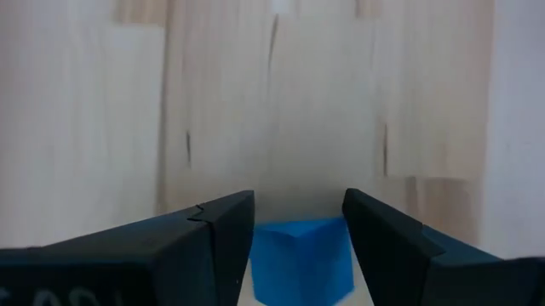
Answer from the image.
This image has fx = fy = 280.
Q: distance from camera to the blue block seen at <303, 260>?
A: 3.6 inches
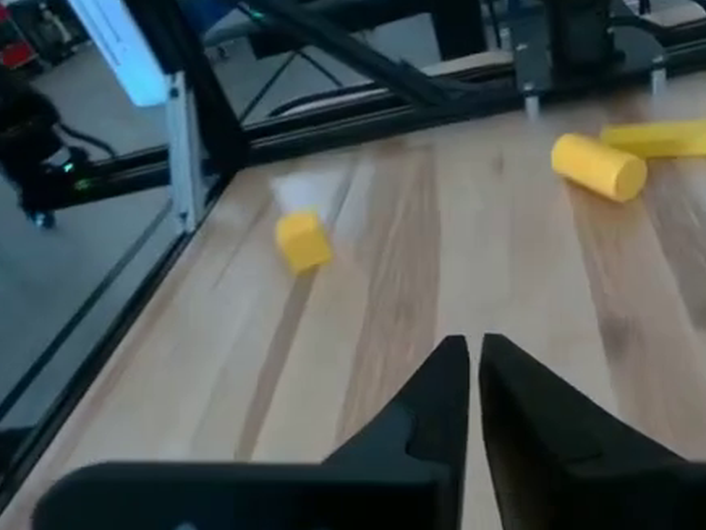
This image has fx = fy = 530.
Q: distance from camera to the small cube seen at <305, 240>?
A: 15.0 inches
